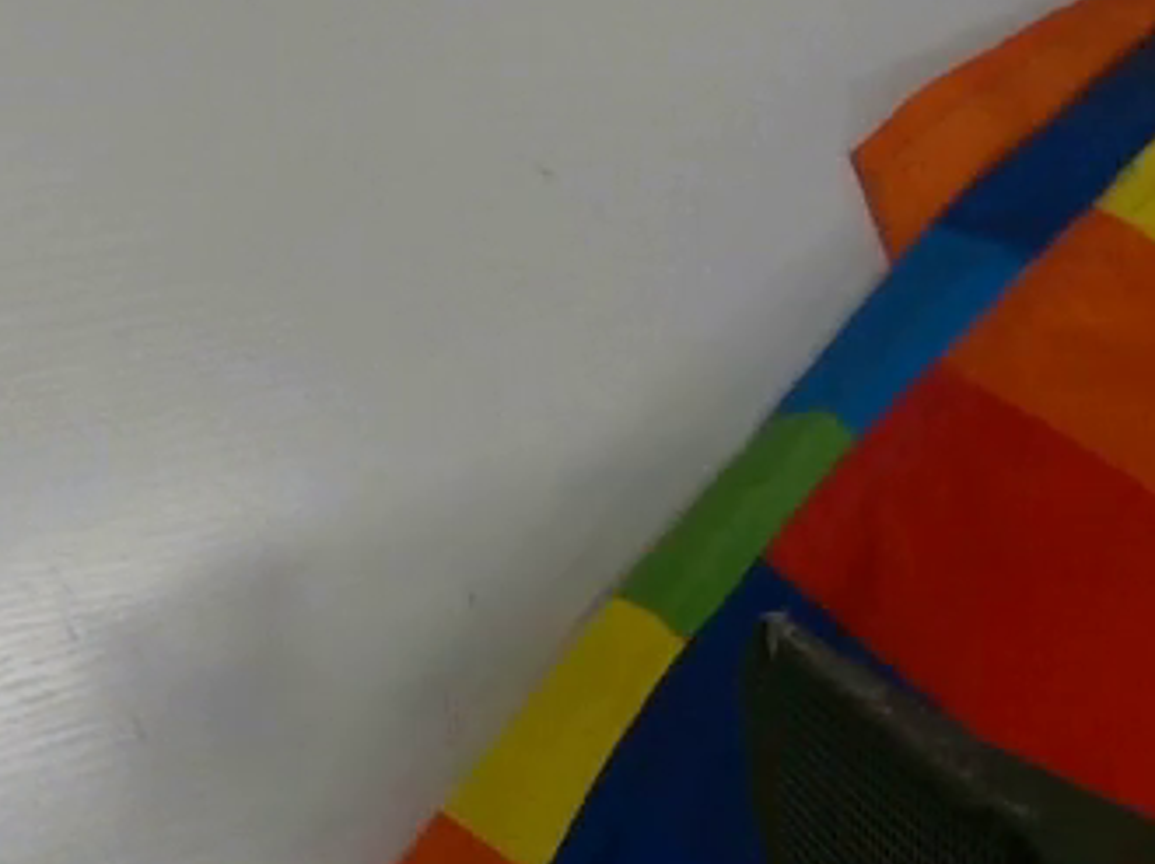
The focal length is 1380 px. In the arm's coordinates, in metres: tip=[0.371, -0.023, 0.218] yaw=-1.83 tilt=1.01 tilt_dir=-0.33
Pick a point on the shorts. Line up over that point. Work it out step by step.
Shorts: at (1125, 540)
Spot straight below the gripper: (275, 641)
Error right in the picture ≈ 0.199 m
Error up in the picture ≈ 0.025 m
Picture right, in the arm's axes = (cos(yaw), sin(yaw)) = (cos(-1.83), sin(-1.83)) = (-0.256, -0.967)
Picture up, in the arm's axes = (-sin(yaw), cos(yaw)) = (0.967, -0.256)
Move = error right × picture right + error up × picture up = 0.199 × (-0.256, -0.967) + 0.025 × (0.967, -0.256) = (-0.027, -0.199) m
Goal = tip + move = (0.371, -0.023) + (-0.027, -0.199) = (0.344, -0.222) m
Distance to move = √((-0.027)² + (-0.199)²) = 0.201 m
Already lined up (within 0.02 m)? 0.201 ≥ 0.02, so no
